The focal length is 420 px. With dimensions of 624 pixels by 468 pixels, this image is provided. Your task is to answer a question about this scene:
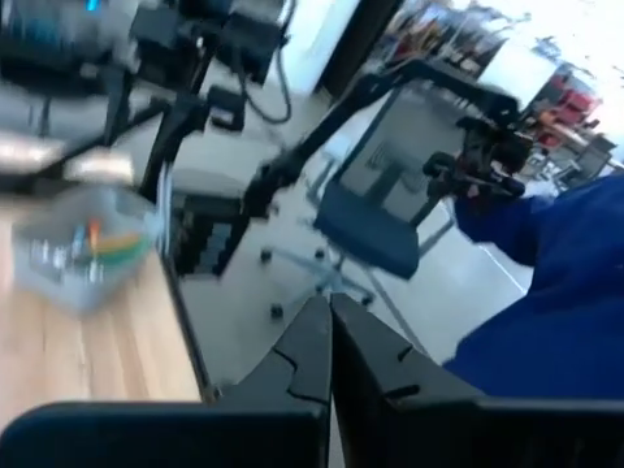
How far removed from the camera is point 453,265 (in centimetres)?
329.6

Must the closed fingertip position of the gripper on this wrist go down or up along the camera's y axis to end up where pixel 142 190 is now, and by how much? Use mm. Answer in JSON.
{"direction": "up", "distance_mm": 100}

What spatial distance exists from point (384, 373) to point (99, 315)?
61.4 cm

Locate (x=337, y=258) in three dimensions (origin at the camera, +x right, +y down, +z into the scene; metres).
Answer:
(0.136, 0.135, 2.363)

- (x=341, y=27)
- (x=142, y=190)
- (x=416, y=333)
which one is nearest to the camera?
(x=142, y=190)

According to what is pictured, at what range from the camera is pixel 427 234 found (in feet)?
7.087

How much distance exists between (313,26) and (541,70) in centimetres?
240.3

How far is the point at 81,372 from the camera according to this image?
20.10 inches

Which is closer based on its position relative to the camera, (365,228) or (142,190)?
(142,190)

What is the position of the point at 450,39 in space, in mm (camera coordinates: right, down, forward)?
(1502, -2120, 4687)

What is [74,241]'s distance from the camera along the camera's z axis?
0.645 metres

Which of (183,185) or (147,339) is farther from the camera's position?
(183,185)

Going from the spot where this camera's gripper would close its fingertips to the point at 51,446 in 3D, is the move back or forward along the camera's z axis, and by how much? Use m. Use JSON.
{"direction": "back", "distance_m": 0.075}

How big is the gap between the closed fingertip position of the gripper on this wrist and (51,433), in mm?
80

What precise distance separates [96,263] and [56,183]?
0.201 metres

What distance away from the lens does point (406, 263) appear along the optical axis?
6.049 ft

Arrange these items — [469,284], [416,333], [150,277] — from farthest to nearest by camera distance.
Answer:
1. [469,284]
2. [416,333]
3. [150,277]

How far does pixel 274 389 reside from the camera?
60mm

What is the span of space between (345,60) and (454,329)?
3.082 meters

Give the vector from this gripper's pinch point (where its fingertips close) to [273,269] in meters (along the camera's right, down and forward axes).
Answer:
(-0.208, 0.168, 2.092)

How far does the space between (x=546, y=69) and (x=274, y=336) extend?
4.253 metres

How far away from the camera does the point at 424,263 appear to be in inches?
122.19

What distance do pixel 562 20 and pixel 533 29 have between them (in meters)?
0.245

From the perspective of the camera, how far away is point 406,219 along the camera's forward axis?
219.4 cm

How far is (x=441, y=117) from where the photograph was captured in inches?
75.62

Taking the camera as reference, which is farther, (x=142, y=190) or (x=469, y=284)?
(x=469, y=284)

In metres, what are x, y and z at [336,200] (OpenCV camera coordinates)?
(0.109, -0.155, 1.995)
